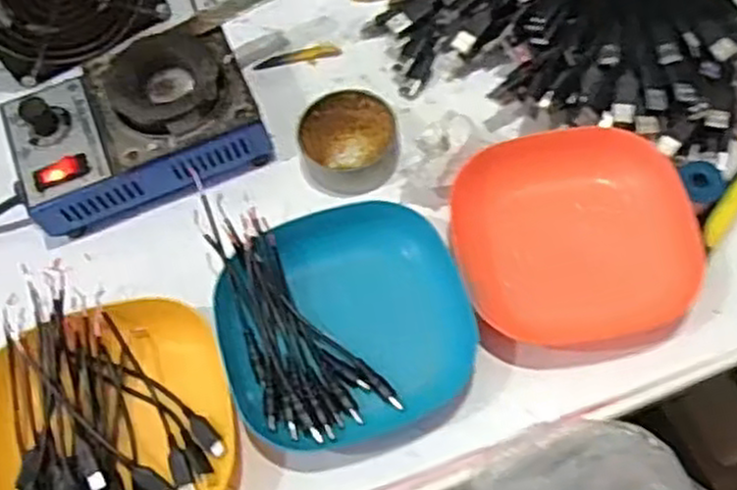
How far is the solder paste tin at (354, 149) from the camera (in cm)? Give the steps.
Opposite edges: (349, 89), (349, 197)
True span across the line of sight ≈ 7.1 cm
Apparent span = 197 − 89 = 108 px
Focal length ≈ 760 px
Depth = focal length × true span / apparent span = 760 × 7.1 / 108 = 50.0 cm
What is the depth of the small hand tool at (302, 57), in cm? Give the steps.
Opposite edges: (252, 69), (340, 47)
True span across the line of sight ≈ 6.5 cm
Apparent span = √((340 − 252)² + (69 − 47)²) = 91 px
Depth = focal length × true span / apparent span = 760 × 6.5 / 91 = 54.3 cm
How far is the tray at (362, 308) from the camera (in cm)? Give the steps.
Opposite edges: (215, 328), (477, 328)
True span across the line of sight ≈ 15.2 cm
Apparent span = 477 − 215 = 262 px
Depth = focal length × true span / apparent span = 760 × 15.2 / 262 = 44.1 cm
